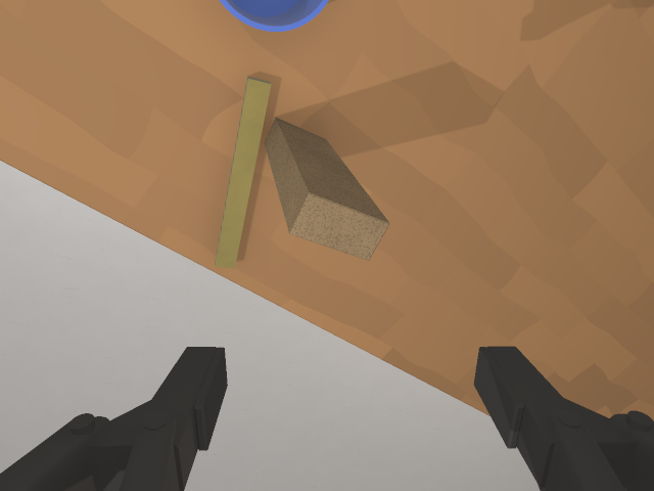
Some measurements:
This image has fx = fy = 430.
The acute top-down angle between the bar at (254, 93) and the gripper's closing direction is 76 degrees.
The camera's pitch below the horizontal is 59 degrees.
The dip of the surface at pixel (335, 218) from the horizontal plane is 0 degrees.
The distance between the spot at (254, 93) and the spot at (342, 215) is 17.1 cm.
